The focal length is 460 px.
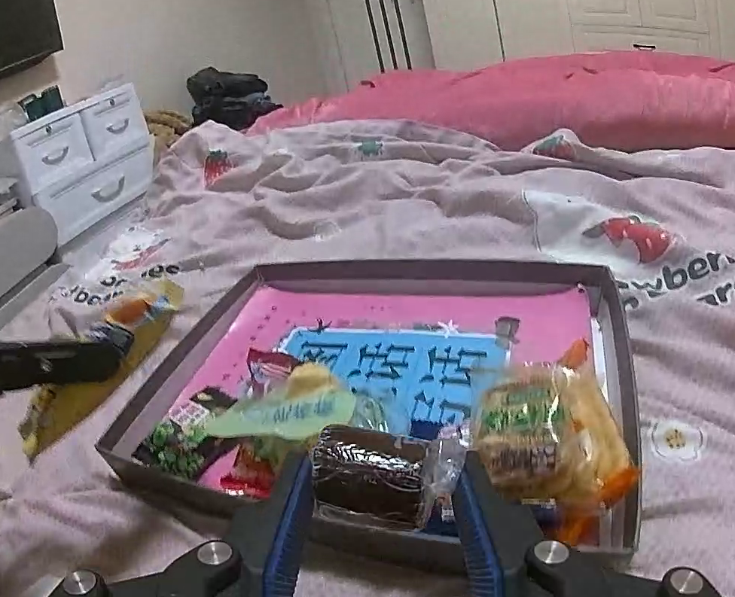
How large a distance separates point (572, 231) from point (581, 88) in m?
0.428

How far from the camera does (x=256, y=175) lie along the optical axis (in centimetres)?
67.2

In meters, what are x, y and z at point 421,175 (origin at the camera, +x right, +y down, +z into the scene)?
(0.067, -0.155, 0.568)

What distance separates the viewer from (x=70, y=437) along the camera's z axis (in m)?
0.292

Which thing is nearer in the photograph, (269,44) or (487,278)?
(487,278)

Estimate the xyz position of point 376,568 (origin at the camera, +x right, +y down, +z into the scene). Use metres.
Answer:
(0.004, 0.124, 0.187)

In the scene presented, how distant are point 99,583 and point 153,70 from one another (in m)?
2.346

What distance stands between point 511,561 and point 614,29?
270.7 centimetres

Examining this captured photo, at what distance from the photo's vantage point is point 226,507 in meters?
0.208

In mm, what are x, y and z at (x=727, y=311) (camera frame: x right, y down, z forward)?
(240, 2, 241)

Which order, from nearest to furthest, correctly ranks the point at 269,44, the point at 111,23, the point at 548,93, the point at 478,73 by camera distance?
1. the point at 548,93
2. the point at 478,73
3. the point at 111,23
4. the point at 269,44

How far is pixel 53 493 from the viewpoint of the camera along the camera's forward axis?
0.248 m

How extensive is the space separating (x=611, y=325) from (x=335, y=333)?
0.200m

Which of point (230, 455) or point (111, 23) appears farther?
point (111, 23)

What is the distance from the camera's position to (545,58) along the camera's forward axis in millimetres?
1121

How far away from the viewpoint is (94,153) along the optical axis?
130.9 cm

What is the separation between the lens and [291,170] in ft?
2.098

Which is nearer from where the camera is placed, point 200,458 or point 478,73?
point 200,458

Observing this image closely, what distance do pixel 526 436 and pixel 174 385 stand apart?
25.3cm

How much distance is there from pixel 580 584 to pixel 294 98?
324.6 cm

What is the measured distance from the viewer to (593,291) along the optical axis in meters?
0.310

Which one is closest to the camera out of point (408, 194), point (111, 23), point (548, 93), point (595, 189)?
point (595, 189)

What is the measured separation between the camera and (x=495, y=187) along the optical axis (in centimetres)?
45.7
